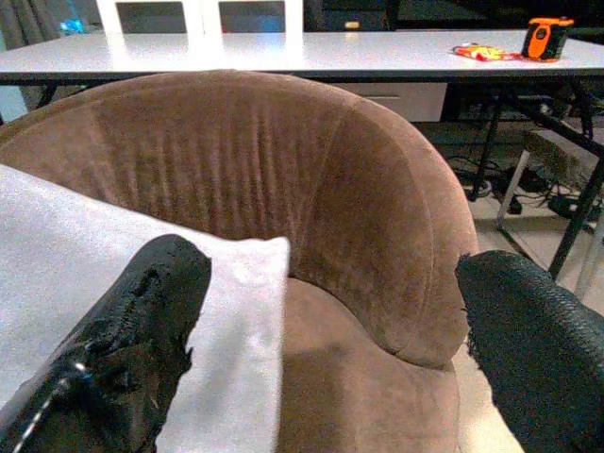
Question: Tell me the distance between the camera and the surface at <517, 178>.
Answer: About 1.410 meters.

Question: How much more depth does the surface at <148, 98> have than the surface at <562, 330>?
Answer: About 0.636 meters.

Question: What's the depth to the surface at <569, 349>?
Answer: About 0.065 meters.

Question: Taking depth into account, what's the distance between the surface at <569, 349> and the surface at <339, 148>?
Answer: About 0.607 meters.

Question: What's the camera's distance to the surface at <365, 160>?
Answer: About 0.615 meters.

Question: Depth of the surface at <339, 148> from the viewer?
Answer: About 0.653 meters.

